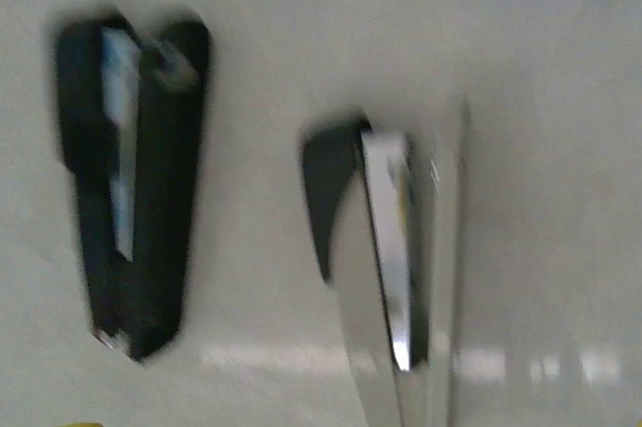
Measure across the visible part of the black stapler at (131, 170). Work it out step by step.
Actual size ≈ 15.1 cm
Edge pixels: (131, 25), (131, 357)
Size in pixels = 357 - 25 = 332 px
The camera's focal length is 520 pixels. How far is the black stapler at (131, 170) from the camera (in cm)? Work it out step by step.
Depth = focal length * actual size / size in pixels = 520 * 15.1 / 332 = 23.7 cm
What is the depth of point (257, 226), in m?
0.240
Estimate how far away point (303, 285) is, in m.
0.243
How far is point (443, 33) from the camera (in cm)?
19.9
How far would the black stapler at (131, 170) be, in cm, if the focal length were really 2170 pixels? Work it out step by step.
Depth = focal length * actual size / size in pixels = 2170 * 15.1 / 332 = 98.7 cm
